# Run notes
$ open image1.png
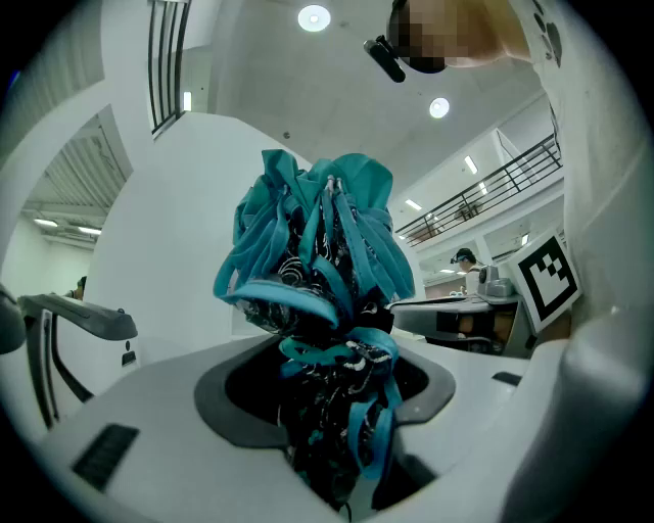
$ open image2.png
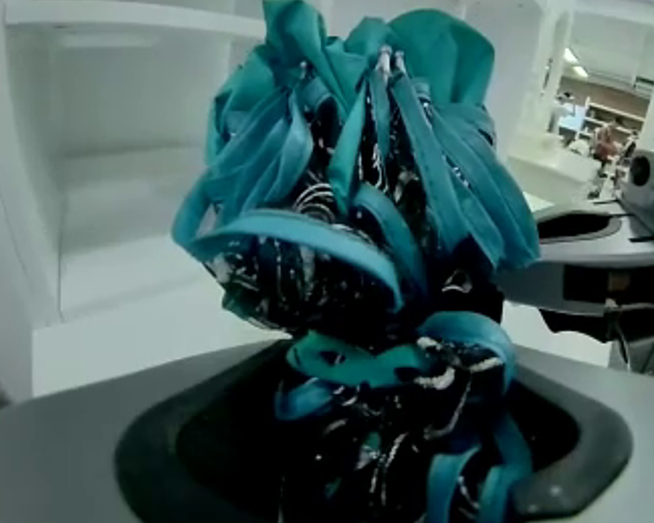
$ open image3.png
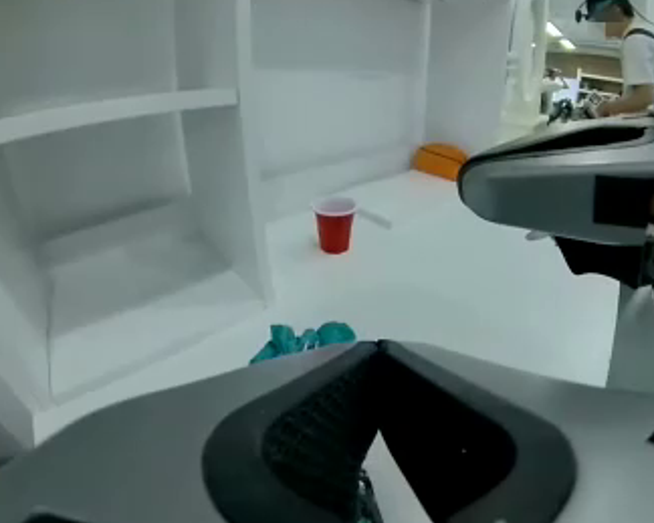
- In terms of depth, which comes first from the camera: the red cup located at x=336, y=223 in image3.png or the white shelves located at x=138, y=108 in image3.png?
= white shelves
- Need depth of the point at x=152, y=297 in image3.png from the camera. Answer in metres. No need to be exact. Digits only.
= 0.4
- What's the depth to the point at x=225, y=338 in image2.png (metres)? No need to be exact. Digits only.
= 0.3
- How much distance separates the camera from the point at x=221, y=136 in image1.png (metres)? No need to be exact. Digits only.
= 1.4
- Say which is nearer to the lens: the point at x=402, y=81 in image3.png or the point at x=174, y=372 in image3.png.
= point at x=174, y=372 in image3.png
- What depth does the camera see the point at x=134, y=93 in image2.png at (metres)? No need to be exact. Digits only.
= 0.4
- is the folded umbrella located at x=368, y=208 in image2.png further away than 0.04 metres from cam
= yes
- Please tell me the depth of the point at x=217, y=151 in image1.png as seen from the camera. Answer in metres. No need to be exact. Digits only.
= 1.3
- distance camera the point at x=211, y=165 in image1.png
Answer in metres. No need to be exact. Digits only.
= 1.2
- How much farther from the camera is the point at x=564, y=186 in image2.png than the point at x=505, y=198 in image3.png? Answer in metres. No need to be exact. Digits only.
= 0.9
